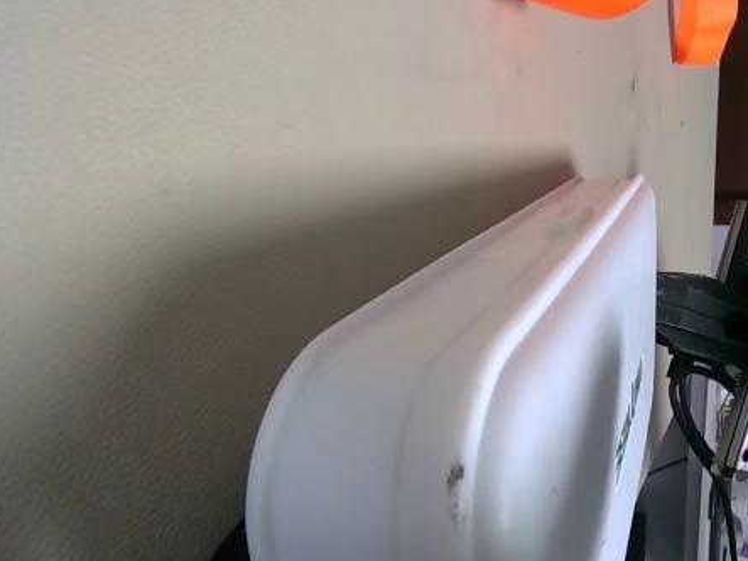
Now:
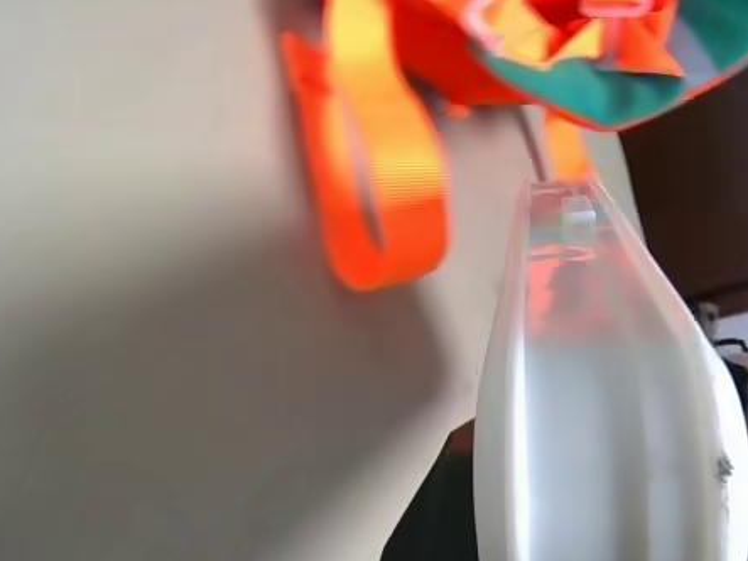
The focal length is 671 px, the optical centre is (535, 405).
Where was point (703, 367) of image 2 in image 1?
moved
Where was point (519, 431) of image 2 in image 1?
moved
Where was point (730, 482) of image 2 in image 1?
moved
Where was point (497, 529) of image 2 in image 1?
moved
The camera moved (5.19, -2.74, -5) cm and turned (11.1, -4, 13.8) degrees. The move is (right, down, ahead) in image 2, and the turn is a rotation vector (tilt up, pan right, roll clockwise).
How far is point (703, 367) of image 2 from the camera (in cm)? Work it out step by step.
Match in image 1: it moved, so can't triangulate
Estimated depth ~ 8.0 cm
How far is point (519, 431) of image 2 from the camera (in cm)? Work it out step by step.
Match in image 1: it moved, so can't triangulate
Estimated depth ~ 7.8 cm
